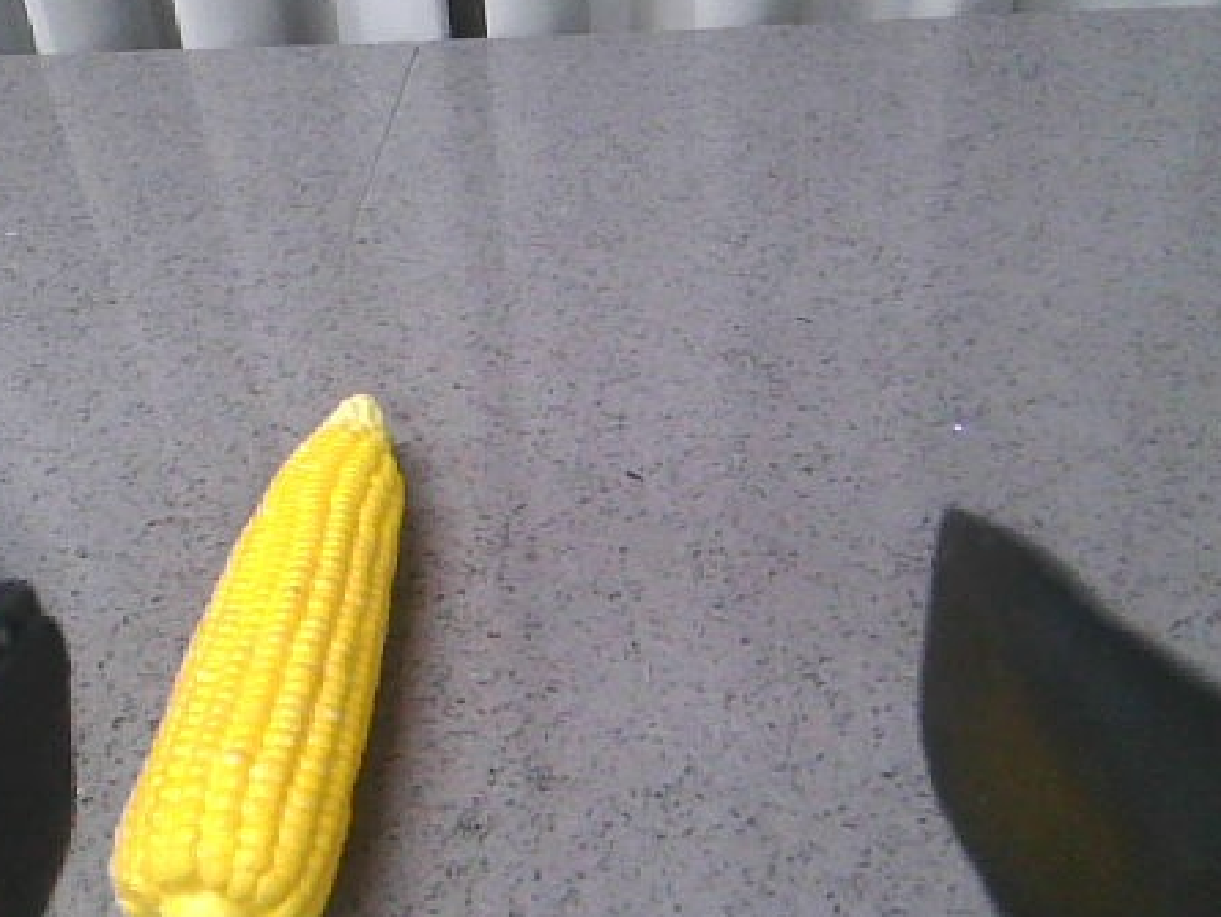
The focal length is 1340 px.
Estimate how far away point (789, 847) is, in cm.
32.2
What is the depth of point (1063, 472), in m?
0.419
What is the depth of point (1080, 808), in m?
0.092
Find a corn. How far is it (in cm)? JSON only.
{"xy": [234, 822], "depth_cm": 28.7}
